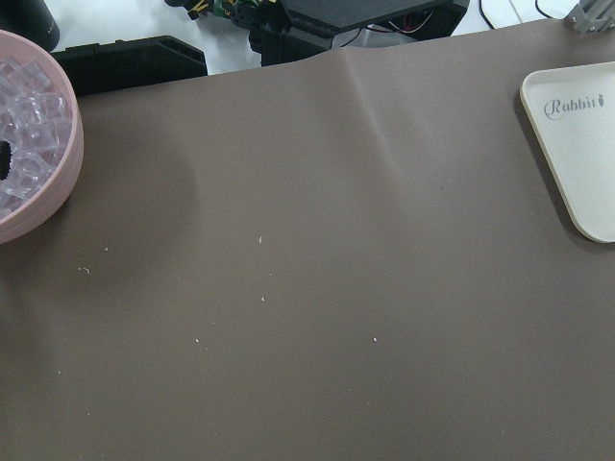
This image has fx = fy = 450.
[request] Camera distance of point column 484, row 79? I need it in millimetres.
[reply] 541 mm
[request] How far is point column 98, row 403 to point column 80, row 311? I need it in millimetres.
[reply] 83 mm
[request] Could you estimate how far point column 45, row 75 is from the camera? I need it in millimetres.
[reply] 402 mm
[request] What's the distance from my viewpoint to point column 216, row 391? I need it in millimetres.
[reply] 398 mm
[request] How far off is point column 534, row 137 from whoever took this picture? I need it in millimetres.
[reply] 523 mm
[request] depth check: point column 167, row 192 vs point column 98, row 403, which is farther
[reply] Point column 167, row 192
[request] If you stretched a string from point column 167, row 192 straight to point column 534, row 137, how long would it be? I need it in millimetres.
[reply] 419 mm
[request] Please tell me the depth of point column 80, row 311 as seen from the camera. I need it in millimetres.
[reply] 407 mm
